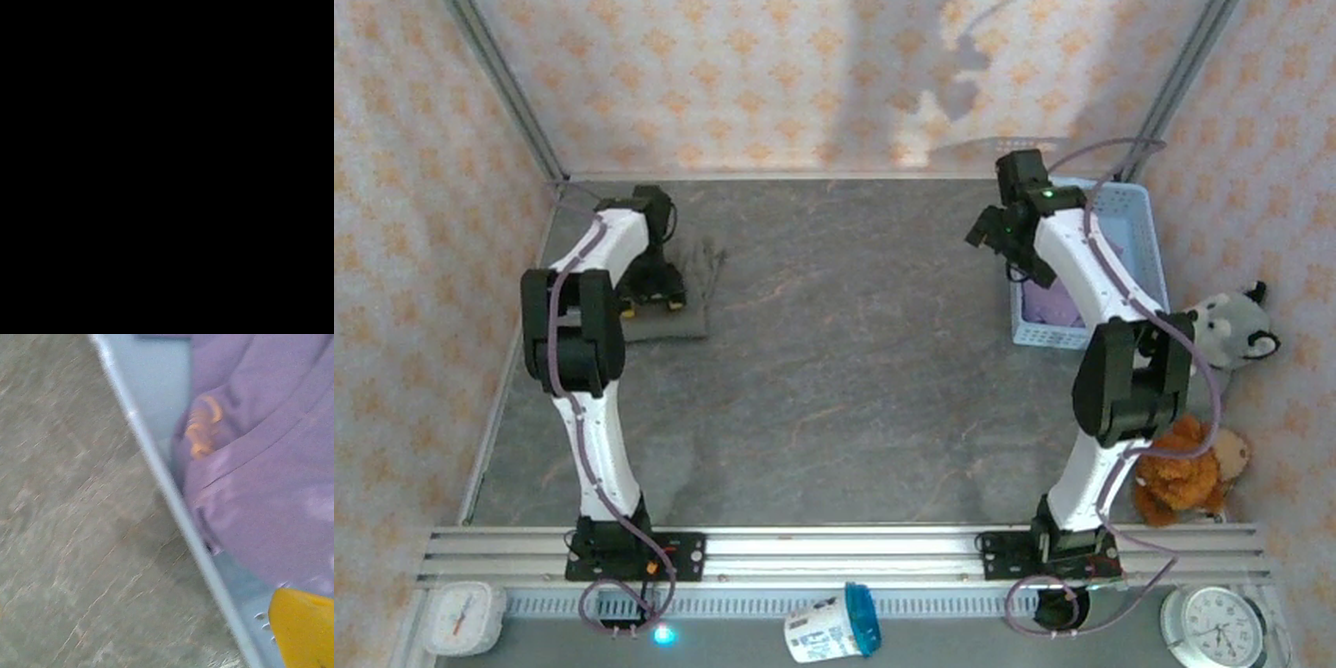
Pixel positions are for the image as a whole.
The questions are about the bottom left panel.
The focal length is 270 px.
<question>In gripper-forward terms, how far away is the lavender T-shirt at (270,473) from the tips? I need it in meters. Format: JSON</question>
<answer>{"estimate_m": 0.082}</answer>
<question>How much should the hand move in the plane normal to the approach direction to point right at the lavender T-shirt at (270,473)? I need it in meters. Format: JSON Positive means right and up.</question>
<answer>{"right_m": 0.081, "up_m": 0.016}</answer>
